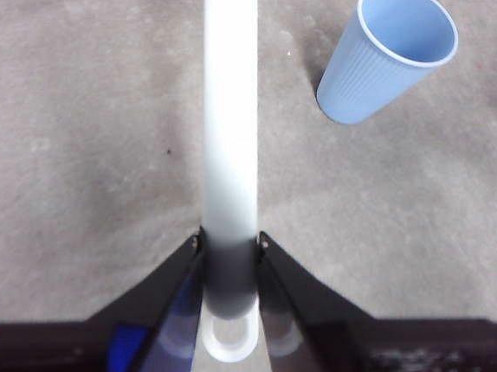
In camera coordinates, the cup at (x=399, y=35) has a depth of 341 millimeters.
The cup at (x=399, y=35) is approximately 74 millimeters in width.
